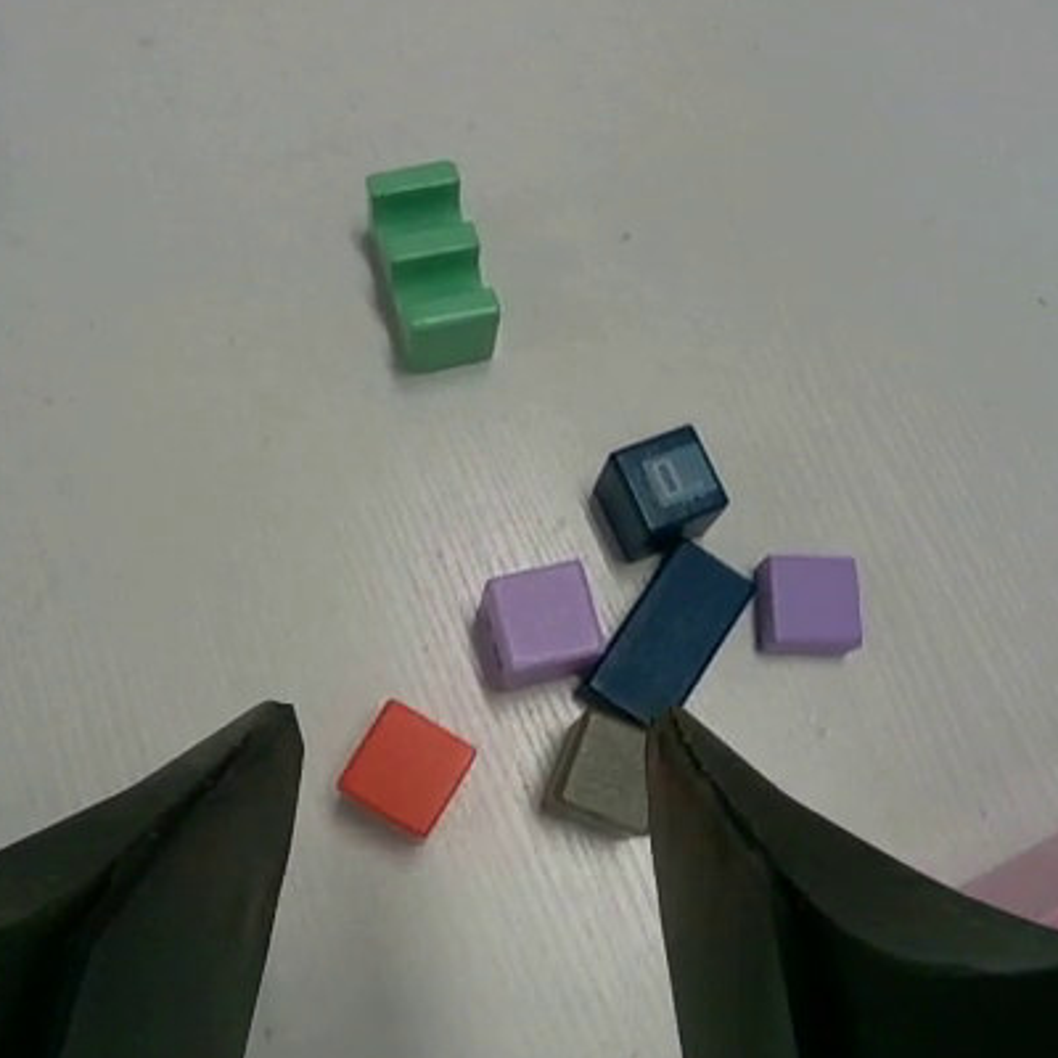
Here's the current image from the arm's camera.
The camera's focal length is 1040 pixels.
To grasp the purple cube at pixel (805, 593), the gripper must open about 3.2 centimeters.
The camera is separated from the purple cube at pixel (805, 593) by 33.1 centimeters.
A gripper closing on the dark blue cube at pixel (691, 601) needs an opening of about 2.9 centimeters.
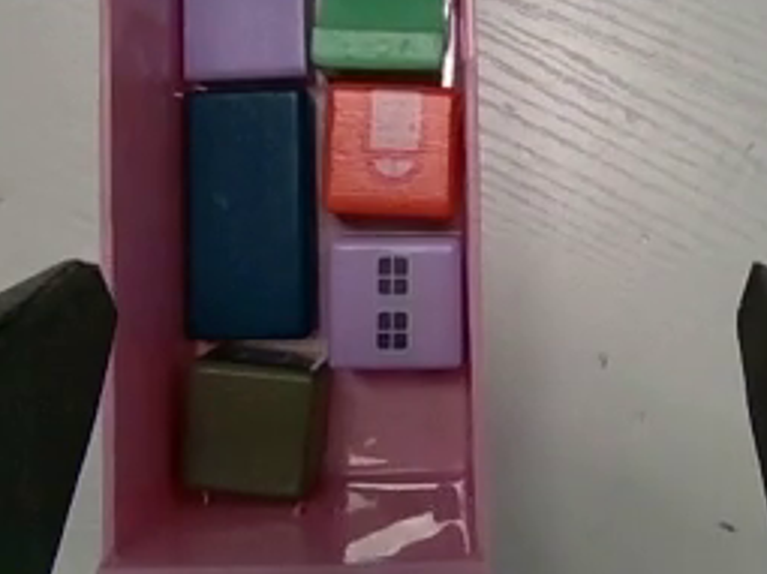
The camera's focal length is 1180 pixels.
The camera is separated from the dark blue cube at pixel (248, 139) by 28.0 centimeters.
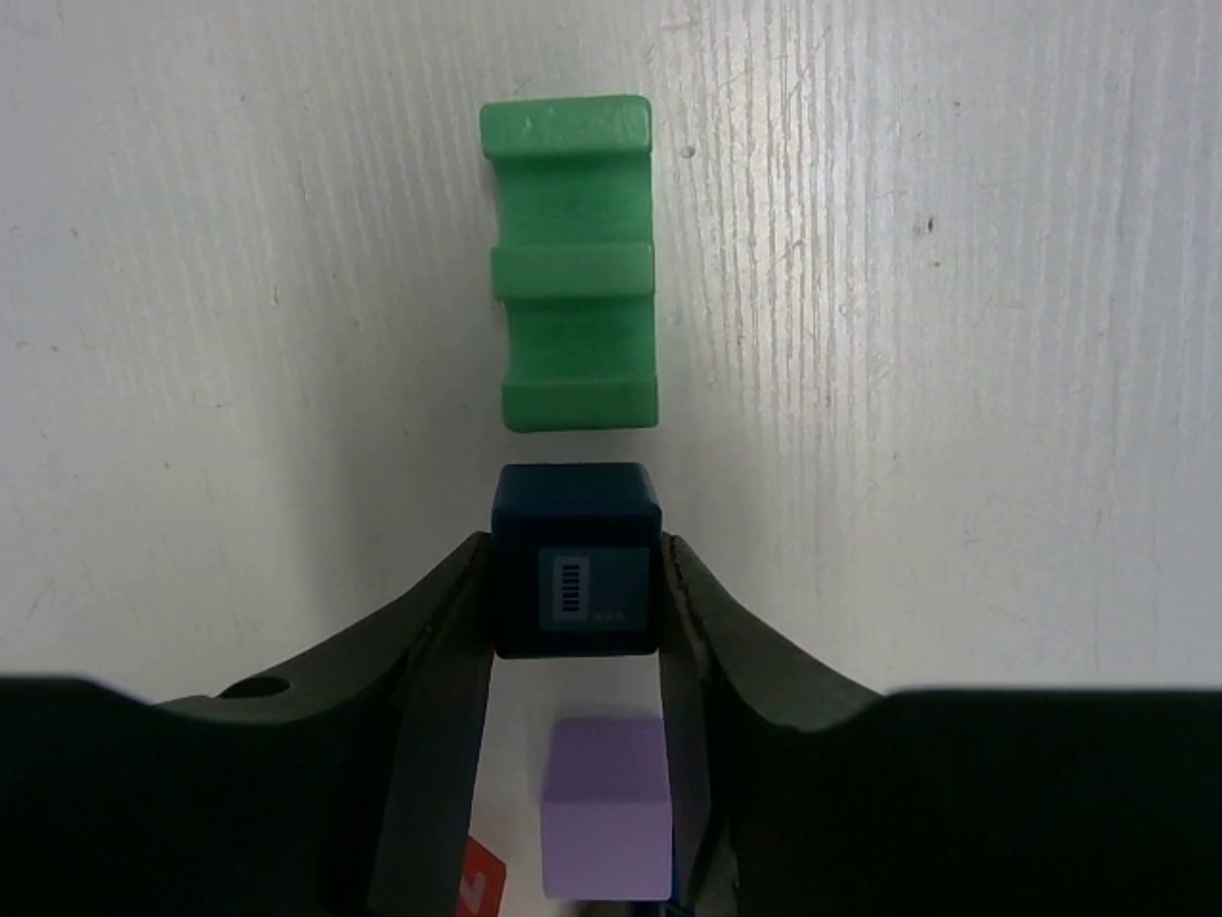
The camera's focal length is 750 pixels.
The camera is separated from the dark blue cube at pixel (575, 526) by 12.9 centimeters.
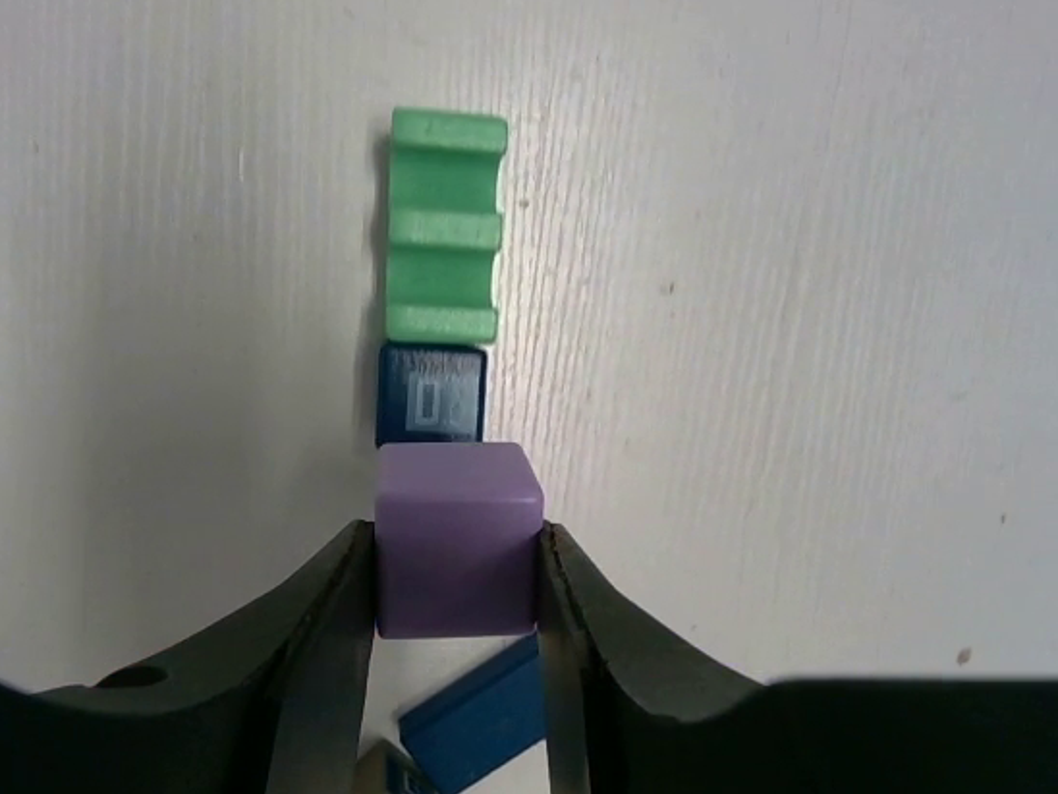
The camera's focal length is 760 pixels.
The camera is separated from the purple cube by 13.3 centimeters.
